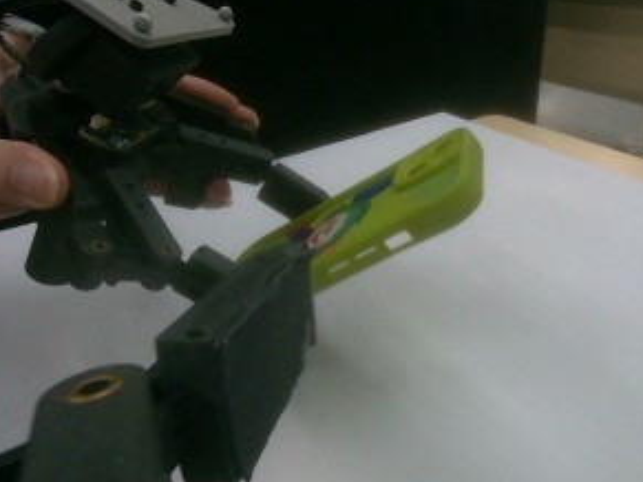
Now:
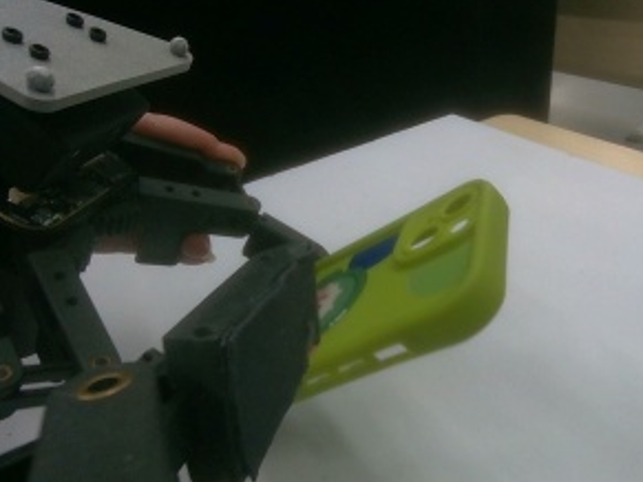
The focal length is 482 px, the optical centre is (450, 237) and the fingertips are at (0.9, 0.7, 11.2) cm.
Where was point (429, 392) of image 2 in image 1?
[430, 329]
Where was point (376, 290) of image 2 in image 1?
[380, 207]
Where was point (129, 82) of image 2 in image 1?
[193, 35]
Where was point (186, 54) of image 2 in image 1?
[230, 20]
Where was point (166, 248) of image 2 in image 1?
[193, 190]
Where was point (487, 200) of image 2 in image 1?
[466, 140]
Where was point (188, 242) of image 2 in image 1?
[212, 185]
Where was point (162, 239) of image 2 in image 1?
[190, 182]
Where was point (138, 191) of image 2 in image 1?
[178, 134]
